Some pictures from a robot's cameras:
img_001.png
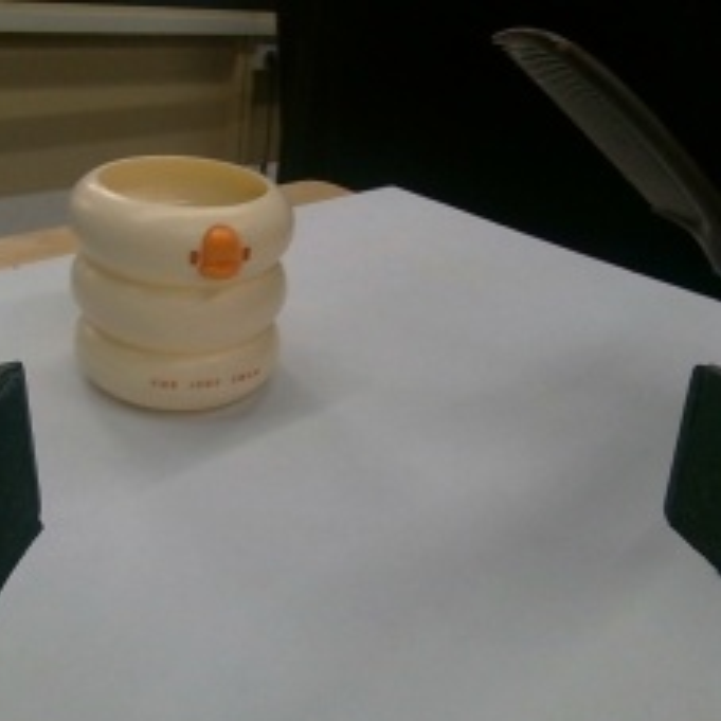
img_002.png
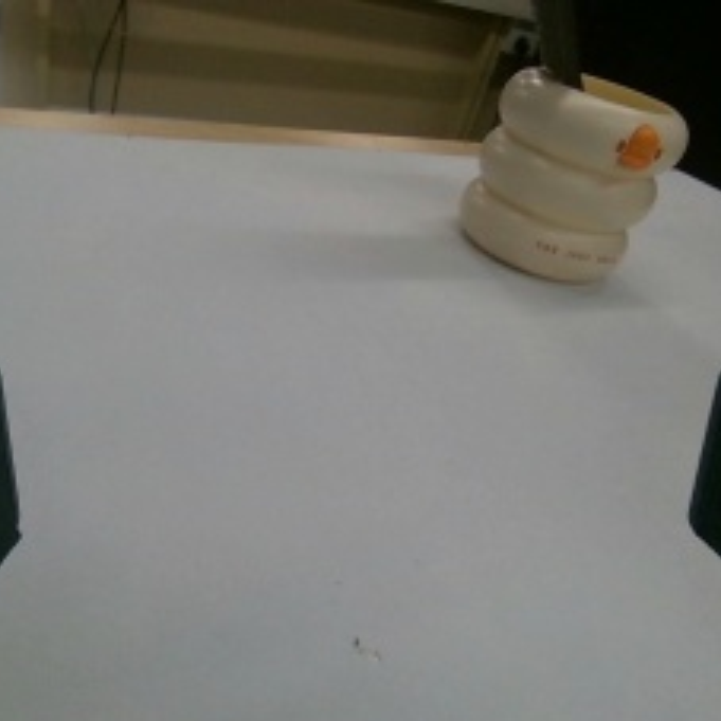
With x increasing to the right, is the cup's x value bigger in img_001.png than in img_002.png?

no

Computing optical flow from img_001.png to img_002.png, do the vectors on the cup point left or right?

right

